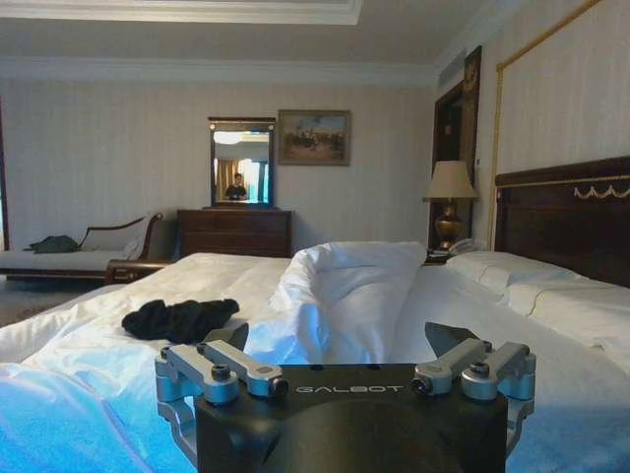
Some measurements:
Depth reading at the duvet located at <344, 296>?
1.17m
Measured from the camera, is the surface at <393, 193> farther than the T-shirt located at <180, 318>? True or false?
true
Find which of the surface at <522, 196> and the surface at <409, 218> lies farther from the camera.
the surface at <409, 218>
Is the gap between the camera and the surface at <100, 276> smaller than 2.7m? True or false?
false
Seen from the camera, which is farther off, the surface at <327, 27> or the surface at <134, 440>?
the surface at <327, 27>
